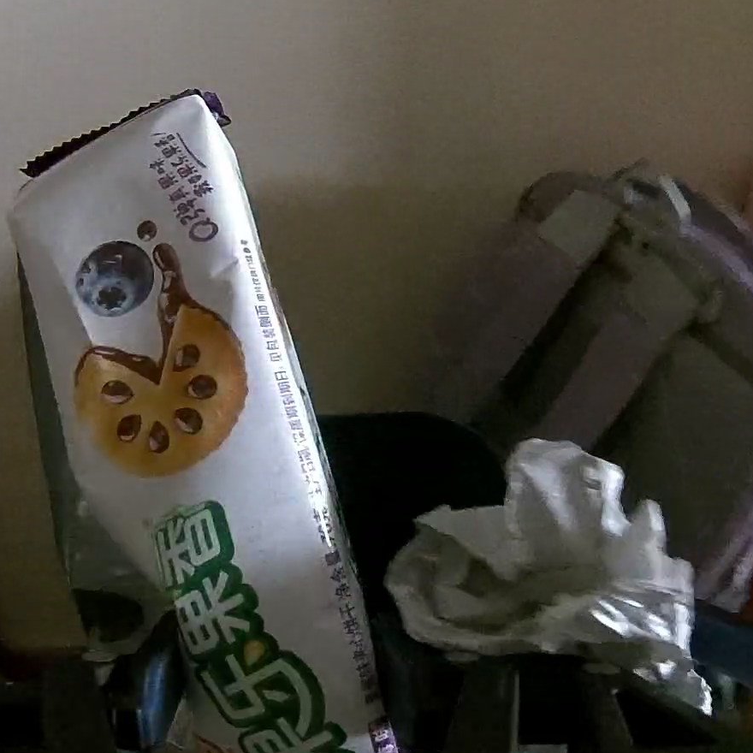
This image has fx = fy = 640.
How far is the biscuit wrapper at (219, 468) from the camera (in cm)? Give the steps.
Actual span ≈ 5.1 cm
Edges: (90, 508), (318, 439)
Span in the image = sqrt((318 - 90)^2 + (508 - 439)^2) = 238 px
Distance = focal length * actual span / span in the image = 640 * 5.1 / 238 = 13.7 cm
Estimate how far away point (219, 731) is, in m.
0.131
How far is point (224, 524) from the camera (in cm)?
12.9
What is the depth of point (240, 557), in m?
0.129
